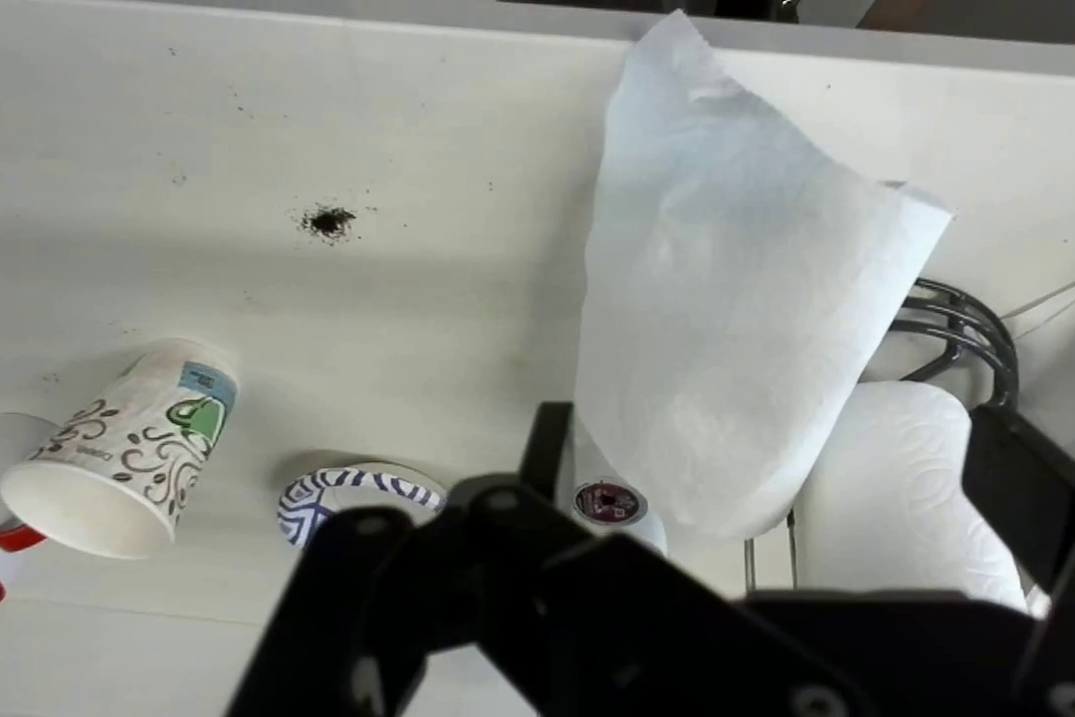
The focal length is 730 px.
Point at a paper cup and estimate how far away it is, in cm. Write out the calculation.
Position in the image: (136, 439)
Edges: (89, 404), (181, 512)
Size in pixels = √((181 - 89)² + (512 - 404)²) = 142 px
True size ≈ 7.9 cm
Distance from the camera = focal length · true size / size in pixels = 730 · 7.9 / 142 = 40.6 cm
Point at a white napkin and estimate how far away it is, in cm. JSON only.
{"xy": [756, 250], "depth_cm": 27.1}
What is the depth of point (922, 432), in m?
0.352
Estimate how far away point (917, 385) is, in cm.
37.5
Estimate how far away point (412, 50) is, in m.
0.327
